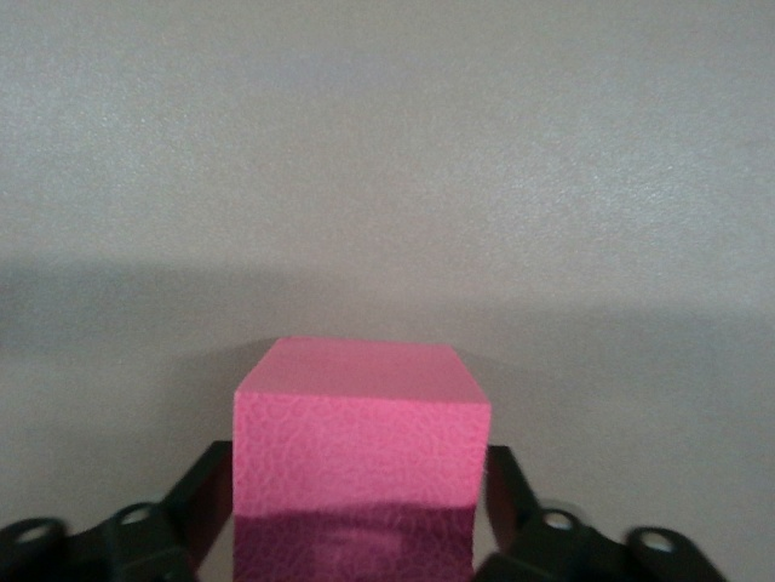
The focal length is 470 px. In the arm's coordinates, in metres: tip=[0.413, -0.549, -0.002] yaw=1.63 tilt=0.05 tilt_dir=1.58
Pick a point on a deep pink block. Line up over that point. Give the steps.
Deep pink block: at (361, 435)
Going straight down, the gripper lands at: (361, 473)
Gap right in the image: about 0.001 m
Gap up in the image: about 0.035 m
Image right, in the arm's axes = (cos(yaw), sin(yaw)) = (cos(1.63), sin(1.63)) = (-0.059, 0.998)
Image up, in the arm's axes = (-sin(yaw), cos(yaw)) = (-0.998, -0.059)
Move = gap right * image right + gap up * image up = 0.001 * (-0.059, 0.998) + 0.035 * (-0.998, -0.059) = (-0.035, -0.001) m
Target = tip + move = (0.413, -0.549) + (-0.035, -0.001) = (0.378, -0.550) m
Distance to move = sqrt((-0.035)^2 + (-0.001)^2) = 0.035 m
Already lined up (within 0.02 m)? 0.035 >= 0.02, so no
